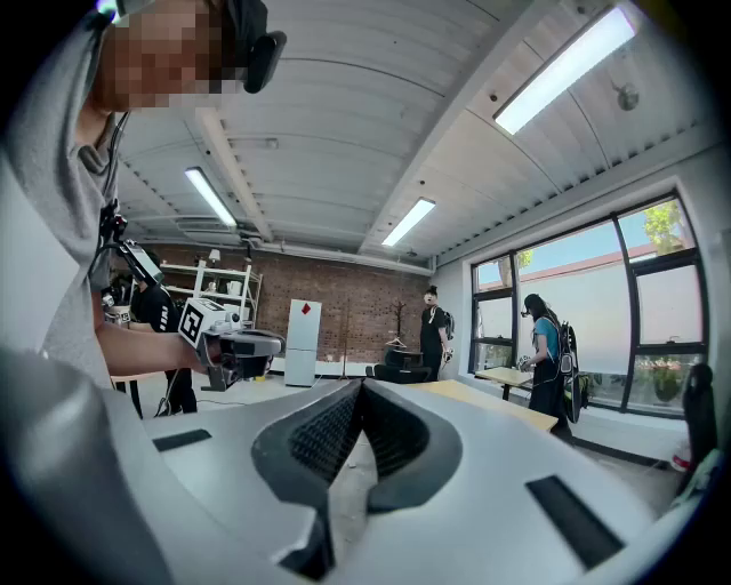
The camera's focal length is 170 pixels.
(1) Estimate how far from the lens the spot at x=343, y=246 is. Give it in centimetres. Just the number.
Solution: 367.9
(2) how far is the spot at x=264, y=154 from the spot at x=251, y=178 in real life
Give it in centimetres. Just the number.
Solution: 50.9
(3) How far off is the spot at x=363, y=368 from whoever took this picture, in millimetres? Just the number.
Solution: 3508
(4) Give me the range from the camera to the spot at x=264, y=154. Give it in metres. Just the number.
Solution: 1.412
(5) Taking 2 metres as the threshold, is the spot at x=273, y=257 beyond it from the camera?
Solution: yes
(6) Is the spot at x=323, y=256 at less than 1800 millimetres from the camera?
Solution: no
